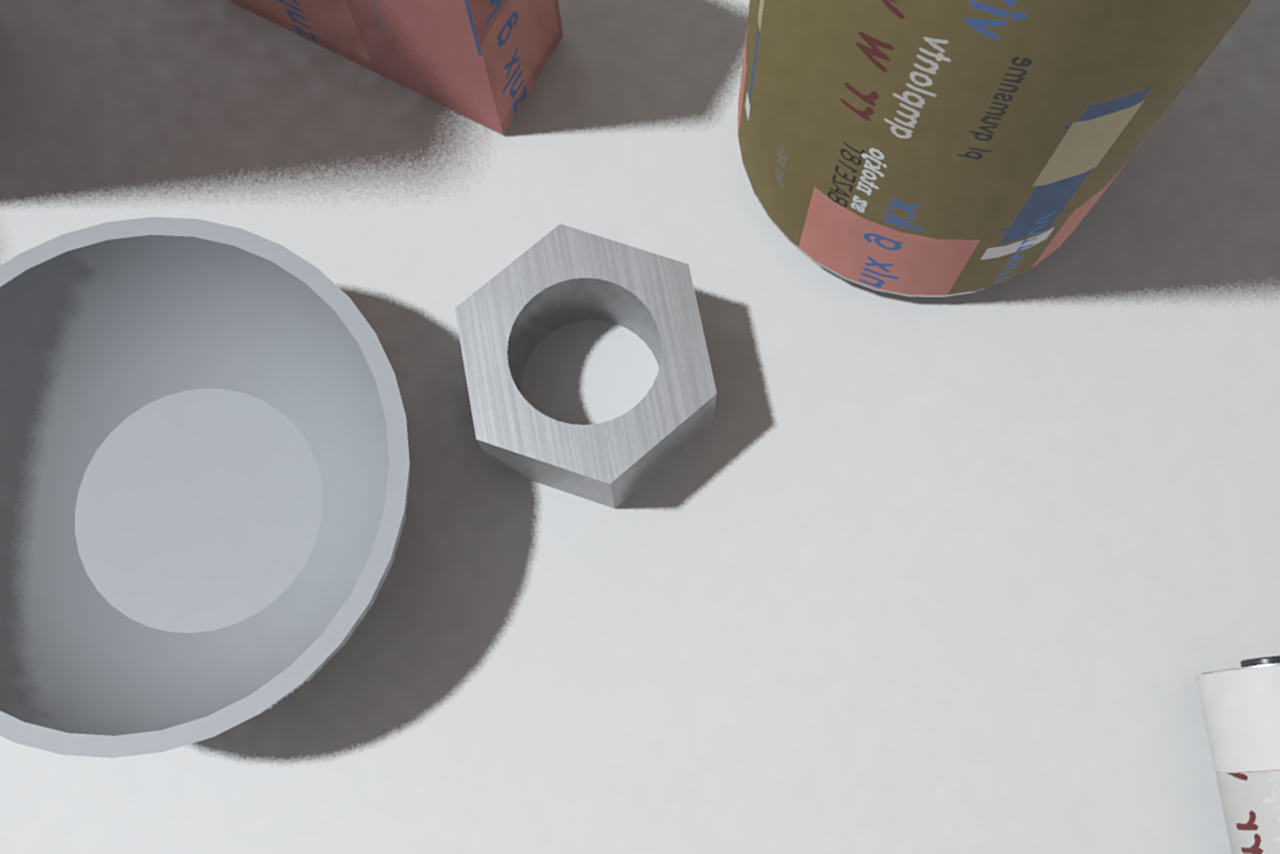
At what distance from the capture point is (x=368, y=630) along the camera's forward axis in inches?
8.35

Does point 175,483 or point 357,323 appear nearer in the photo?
point 357,323

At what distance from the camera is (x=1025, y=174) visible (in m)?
0.17

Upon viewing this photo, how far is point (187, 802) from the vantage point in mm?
206

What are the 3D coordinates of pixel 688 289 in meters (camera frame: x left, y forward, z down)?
(-0.008, 0.205, -0.022)

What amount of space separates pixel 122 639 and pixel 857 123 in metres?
0.14

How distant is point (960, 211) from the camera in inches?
7.34

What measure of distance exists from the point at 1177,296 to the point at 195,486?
0.17 meters

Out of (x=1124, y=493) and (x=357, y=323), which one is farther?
(x=1124, y=493)

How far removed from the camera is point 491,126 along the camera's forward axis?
0.764 ft

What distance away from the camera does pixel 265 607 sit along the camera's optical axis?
8.24 inches

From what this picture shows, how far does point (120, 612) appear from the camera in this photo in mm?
210

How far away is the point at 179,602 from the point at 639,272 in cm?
9.3

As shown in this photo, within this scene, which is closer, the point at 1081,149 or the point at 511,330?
the point at 1081,149

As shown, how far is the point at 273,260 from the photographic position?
0.20 metres

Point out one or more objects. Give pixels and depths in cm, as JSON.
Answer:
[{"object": "bowl", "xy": [183, 482], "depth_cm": 21.5}]

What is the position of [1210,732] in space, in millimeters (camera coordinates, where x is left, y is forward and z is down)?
(-88, 196, 47)

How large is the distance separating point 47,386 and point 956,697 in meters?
0.16
